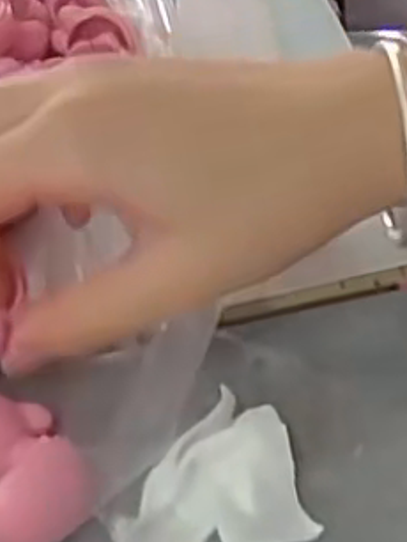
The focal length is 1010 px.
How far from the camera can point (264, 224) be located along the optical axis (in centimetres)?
25.4

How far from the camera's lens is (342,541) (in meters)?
0.24

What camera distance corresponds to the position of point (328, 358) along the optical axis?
28.3 cm

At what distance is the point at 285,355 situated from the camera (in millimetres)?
286

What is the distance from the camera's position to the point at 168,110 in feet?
0.82

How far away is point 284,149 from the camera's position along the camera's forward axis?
0.830 feet

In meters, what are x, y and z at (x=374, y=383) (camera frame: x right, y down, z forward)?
(0.045, 0.029, 0.273)

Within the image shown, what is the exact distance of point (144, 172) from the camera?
24.4cm

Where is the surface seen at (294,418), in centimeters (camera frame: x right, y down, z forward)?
(2.3, 3.7, 26.6)

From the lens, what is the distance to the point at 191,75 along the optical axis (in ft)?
0.85

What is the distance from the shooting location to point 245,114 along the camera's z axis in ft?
0.84

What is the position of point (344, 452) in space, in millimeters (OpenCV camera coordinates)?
(35, 44, 258)
